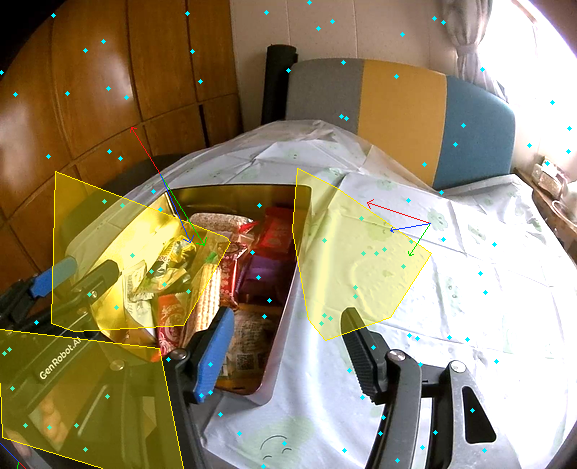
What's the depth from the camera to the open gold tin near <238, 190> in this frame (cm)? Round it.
34
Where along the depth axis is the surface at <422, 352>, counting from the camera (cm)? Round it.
18
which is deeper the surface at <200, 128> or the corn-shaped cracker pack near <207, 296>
surface at <200, 128>
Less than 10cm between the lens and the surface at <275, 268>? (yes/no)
No
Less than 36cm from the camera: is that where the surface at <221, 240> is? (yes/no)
Yes
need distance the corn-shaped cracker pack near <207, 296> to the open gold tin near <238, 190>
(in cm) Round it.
21
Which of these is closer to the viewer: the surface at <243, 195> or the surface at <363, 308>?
surface at <363, 308>
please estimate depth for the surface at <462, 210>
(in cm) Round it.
35
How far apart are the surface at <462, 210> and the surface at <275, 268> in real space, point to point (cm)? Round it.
42
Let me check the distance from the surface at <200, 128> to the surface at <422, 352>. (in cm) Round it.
140
